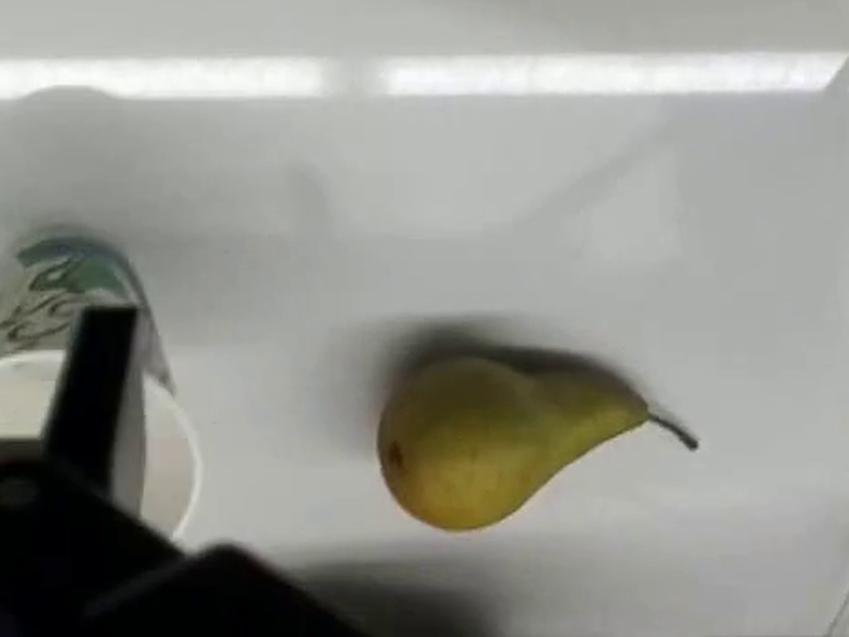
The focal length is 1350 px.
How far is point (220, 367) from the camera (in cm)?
52.7
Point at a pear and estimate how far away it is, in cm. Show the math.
Position in the image: (496, 444)
Opposite edges: (455, 355), (542, 483)
Size in pixels = √((542 − 455)² + (483 − 355)²) = 155 px
True size ≈ 5.7 cm
Depth = focal length × true size ÷ size in pixels = 1350 × 5.7 ÷ 155 = 49.6 cm
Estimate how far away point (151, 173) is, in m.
0.489
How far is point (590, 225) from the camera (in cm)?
51.5
